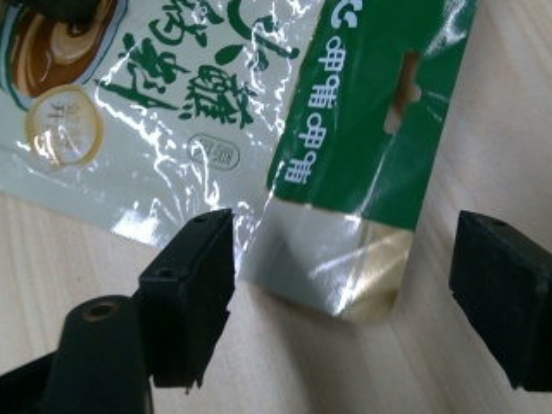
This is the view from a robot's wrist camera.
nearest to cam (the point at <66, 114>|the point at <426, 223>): the point at <426, 223>
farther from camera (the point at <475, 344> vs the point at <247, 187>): the point at <247, 187>
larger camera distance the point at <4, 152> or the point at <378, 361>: the point at <4, 152>
